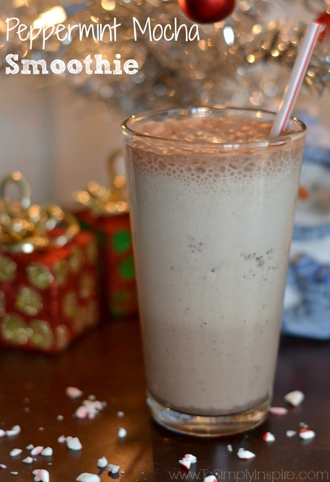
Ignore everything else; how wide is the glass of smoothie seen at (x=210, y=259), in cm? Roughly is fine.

Looks like 7cm.

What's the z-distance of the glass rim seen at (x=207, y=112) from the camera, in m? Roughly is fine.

0.50m from the camera.

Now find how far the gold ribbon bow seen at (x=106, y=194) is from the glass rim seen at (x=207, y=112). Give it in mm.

Around 144mm.

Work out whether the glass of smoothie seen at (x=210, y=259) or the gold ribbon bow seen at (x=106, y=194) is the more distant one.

It would be the gold ribbon bow.

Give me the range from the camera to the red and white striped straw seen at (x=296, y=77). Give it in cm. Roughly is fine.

45cm or so.

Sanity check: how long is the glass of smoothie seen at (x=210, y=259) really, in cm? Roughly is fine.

Looks like 15cm.

